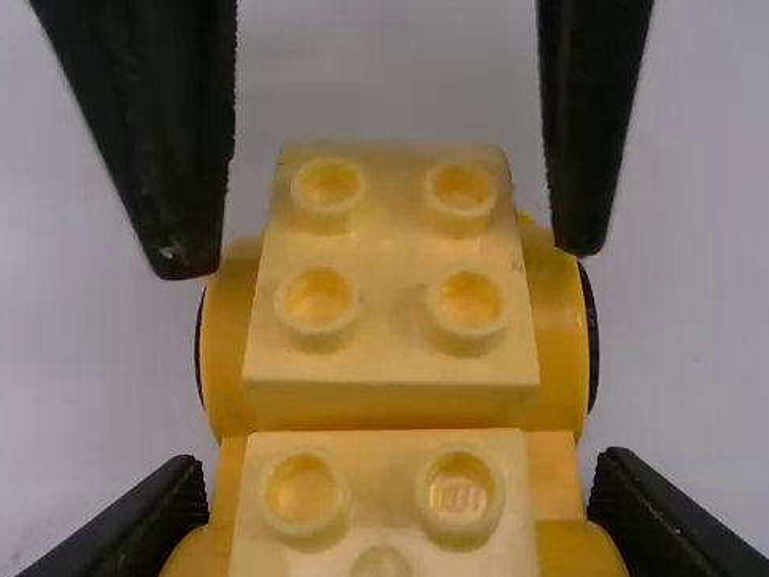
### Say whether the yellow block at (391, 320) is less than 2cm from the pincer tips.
No

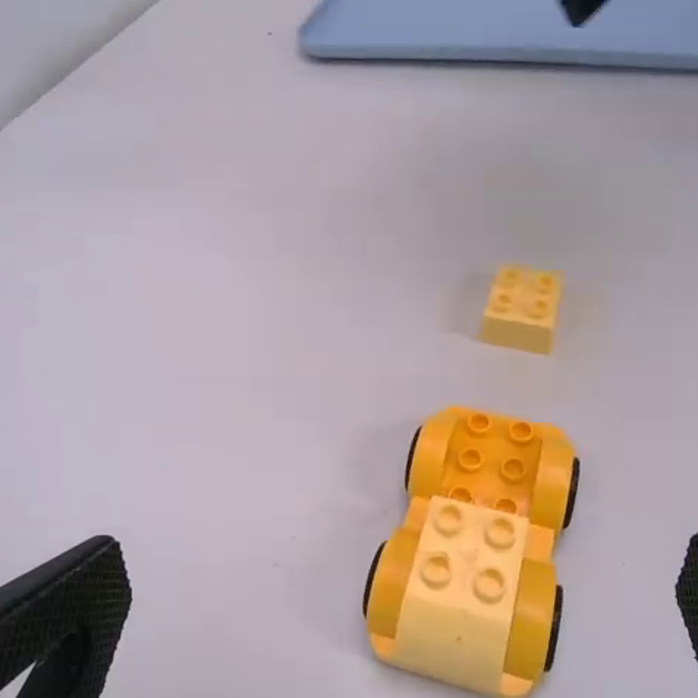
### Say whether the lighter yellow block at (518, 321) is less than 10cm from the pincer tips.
No

